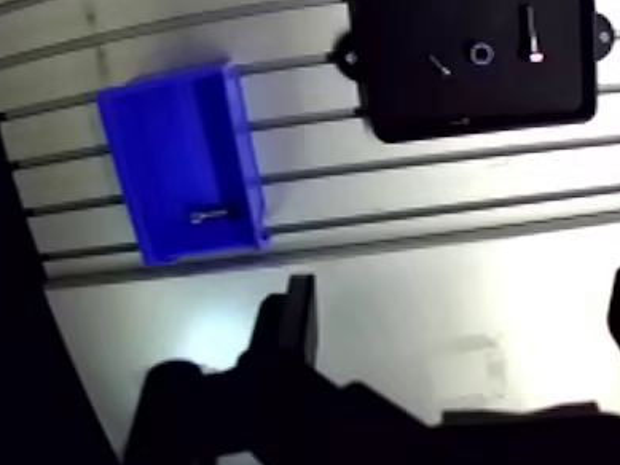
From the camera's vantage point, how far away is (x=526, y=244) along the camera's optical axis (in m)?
0.551

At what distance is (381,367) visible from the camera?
614 mm

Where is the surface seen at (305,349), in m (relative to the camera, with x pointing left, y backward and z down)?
(0.001, -0.135, 0.026)

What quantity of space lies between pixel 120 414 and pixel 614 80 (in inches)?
24.55

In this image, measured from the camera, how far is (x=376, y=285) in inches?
22.58

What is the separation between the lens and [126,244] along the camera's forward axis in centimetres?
57.9

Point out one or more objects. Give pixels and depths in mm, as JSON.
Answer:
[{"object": "blue plastic bin", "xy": [172, 132], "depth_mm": 523}, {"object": "bolt", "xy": [531, 34], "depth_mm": 463}, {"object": "black plastic tray", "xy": [483, 109], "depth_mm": 499}]

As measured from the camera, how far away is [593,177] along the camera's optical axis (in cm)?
52.9

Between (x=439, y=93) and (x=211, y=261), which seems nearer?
(x=439, y=93)

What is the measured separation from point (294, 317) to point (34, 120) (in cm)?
47.5

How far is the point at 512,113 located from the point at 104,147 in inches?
14.50

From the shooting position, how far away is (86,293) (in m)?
0.587

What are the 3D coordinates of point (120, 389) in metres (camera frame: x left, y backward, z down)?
(0.211, -0.640, 0.173)

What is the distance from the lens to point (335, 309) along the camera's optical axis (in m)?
0.586

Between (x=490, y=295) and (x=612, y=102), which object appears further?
(x=490, y=295)

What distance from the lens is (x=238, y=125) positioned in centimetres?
47.0

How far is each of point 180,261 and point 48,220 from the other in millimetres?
141

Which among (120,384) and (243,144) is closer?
(243,144)
